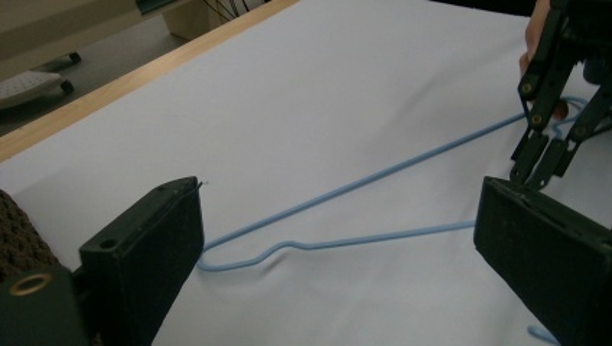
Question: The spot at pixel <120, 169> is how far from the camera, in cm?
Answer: 30.8cm, roughly.

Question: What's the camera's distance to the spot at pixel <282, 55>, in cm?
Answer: Approximately 43.8cm.

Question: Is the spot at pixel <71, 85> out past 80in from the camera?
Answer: No

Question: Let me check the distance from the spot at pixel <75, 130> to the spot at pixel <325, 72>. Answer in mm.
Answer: About 303mm.

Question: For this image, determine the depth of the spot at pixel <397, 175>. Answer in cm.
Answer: 27.6cm from the camera.

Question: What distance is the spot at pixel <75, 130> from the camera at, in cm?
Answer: 35.6cm.

